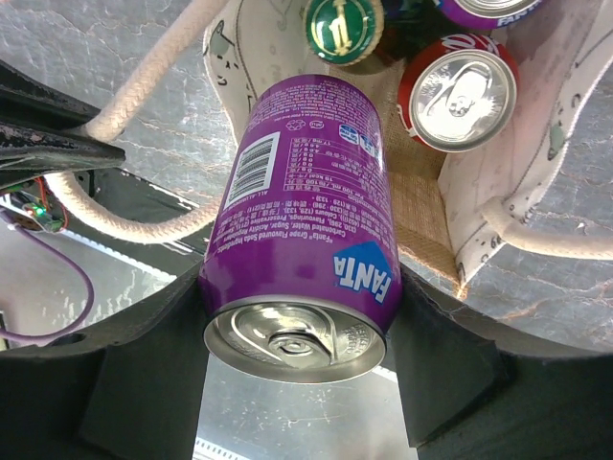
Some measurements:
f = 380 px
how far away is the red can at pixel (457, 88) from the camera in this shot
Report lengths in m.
0.196 m.
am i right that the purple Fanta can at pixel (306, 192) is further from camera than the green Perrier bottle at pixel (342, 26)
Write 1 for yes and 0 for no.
0
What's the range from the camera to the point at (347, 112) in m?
0.140 m.
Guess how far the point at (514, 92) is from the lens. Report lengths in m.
0.191 m.
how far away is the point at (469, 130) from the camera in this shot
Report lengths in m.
0.206 m.
